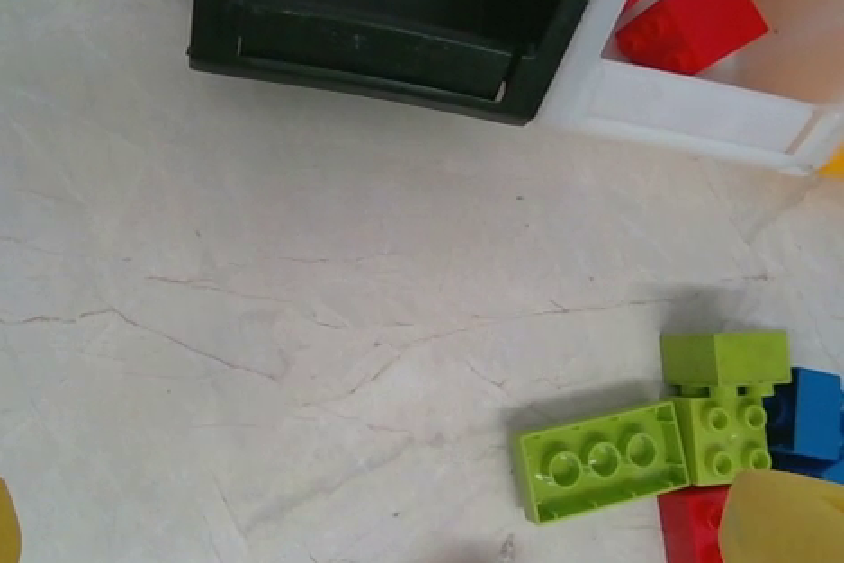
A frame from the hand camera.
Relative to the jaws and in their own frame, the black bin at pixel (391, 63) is 0.9 cm to the right, 2.4 cm up and 16.8 cm forward.
